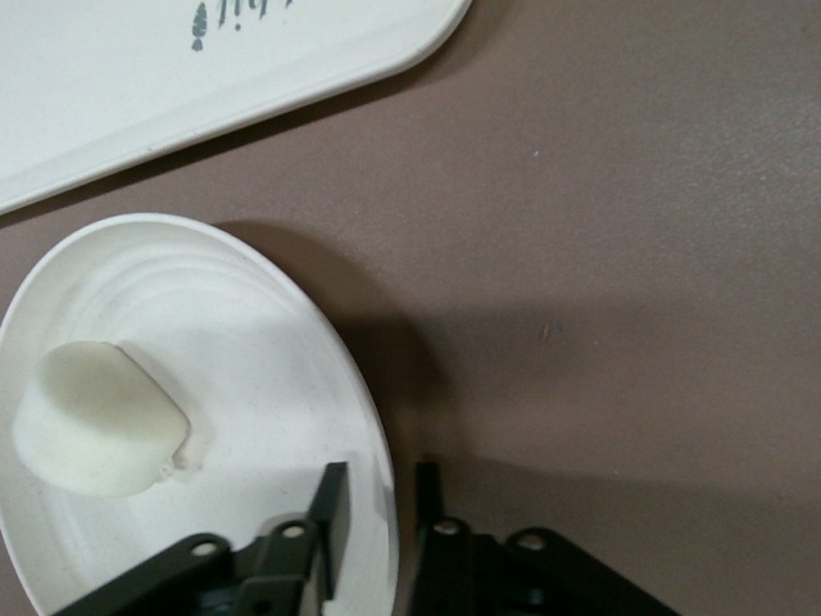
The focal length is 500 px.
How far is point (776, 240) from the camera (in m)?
0.124
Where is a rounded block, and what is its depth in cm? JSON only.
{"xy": [96, 417], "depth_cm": 16.6}
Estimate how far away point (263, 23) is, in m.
0.168
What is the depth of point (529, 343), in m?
0.149
